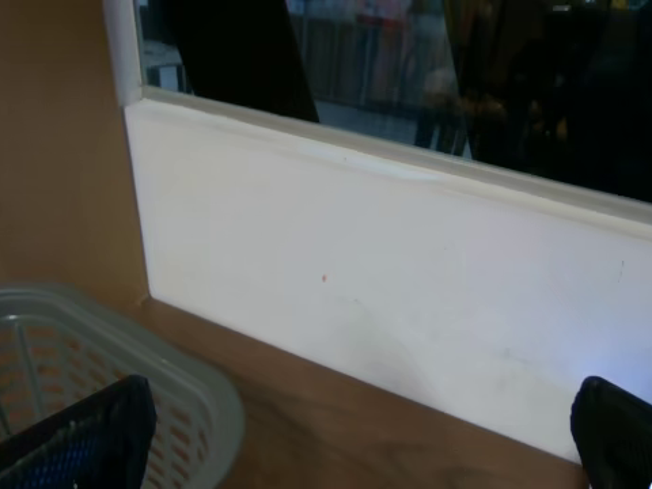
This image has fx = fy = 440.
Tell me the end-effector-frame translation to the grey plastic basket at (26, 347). 31.3 centimeters to the left, 19.3 centimeters down and 25.3 centimeters forward.
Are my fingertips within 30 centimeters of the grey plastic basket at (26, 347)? Nope.
